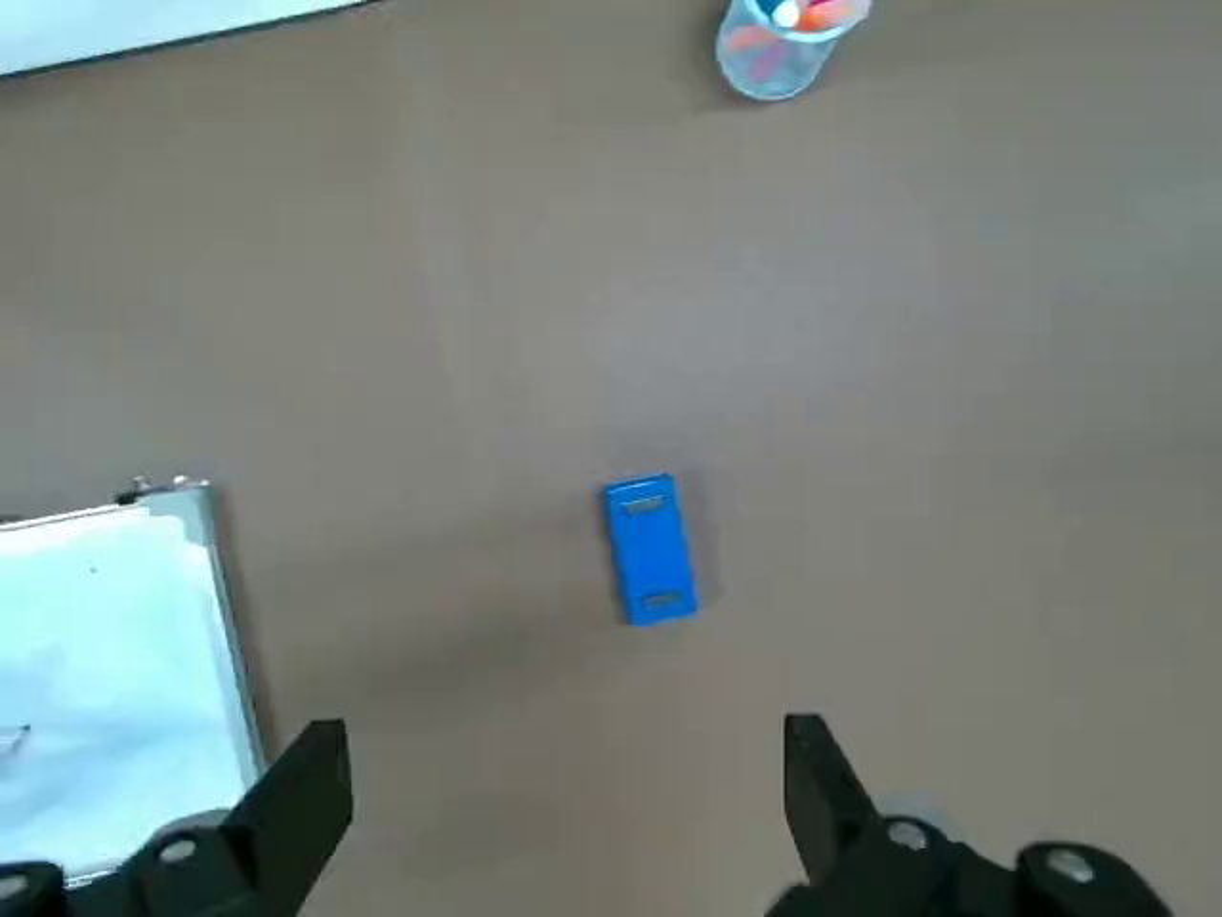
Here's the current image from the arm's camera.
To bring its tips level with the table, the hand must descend 16.7 in.
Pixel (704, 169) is 0.0 in above the table.
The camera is 22.6 in above the table.
